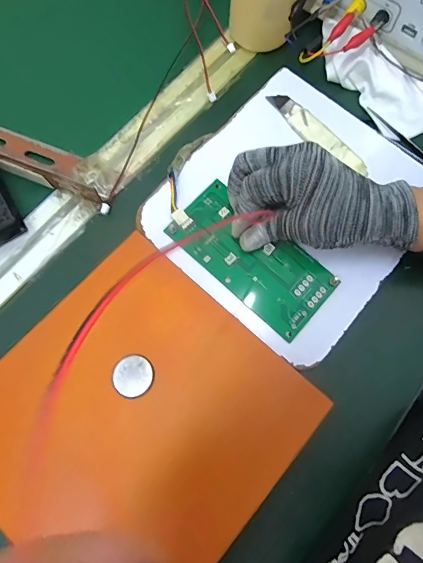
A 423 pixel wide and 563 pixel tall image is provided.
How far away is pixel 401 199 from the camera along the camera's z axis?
0.273m

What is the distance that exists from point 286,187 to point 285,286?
0.272 ft

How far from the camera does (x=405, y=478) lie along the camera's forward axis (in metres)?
0.249

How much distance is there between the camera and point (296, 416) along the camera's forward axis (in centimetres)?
28.9

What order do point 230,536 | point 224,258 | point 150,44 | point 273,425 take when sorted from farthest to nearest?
point 150,44 > point 224,258 > point 273,425 > point 230,536

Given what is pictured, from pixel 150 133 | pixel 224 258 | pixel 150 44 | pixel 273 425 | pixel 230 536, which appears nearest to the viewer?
pixel 230 536

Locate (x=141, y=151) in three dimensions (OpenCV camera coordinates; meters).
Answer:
(-0.064, -0.123, 0.369)

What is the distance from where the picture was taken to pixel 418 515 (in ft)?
0.717

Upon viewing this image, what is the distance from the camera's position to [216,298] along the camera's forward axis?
315 mm

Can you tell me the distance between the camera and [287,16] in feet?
1.142

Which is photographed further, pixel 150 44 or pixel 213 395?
pixel 150 44

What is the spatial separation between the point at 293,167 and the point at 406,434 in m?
0.199

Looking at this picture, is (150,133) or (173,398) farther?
(150,133)

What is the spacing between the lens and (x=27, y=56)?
18.80 inches

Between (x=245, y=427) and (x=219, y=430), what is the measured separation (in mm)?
18

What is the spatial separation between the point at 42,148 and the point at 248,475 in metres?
0.325

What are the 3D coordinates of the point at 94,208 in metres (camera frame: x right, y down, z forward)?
(-0.102, -0.066, 0.356)

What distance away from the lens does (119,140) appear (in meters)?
0.372

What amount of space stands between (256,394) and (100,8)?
48.4cm

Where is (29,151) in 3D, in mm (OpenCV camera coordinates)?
(-167, -122, 372)

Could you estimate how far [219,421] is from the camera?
0.292 m

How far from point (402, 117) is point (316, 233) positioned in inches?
7.12
